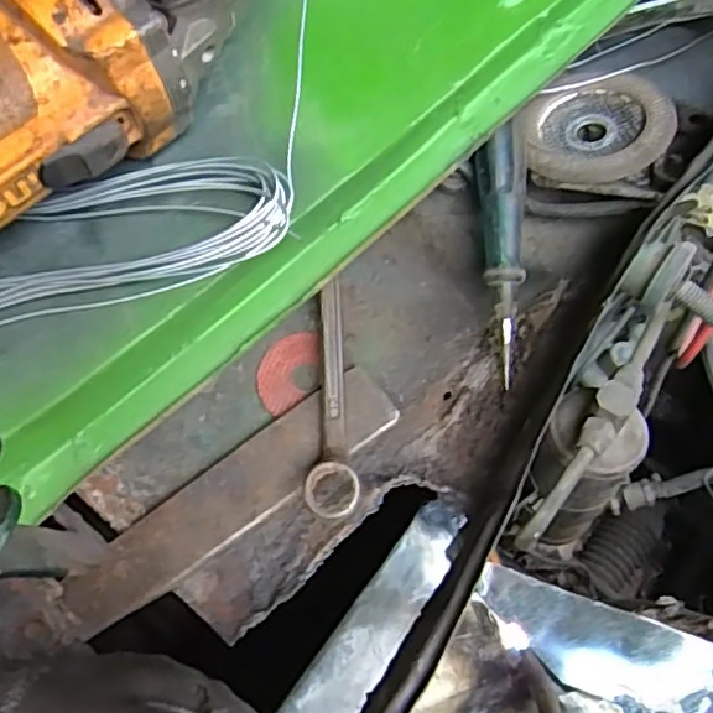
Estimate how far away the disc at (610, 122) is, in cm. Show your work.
Edges: (525, 154), (676, 112)
Real size ≈ 8.6 cm
Size in pixels = sqrt((676 - 525)^2 + (154 - 112)^2) = 157 px
Focal length ≈ 710 px
Depth = focal length * real size / size in pixels = 710 * 8.6 / 157 = 38.9 cm
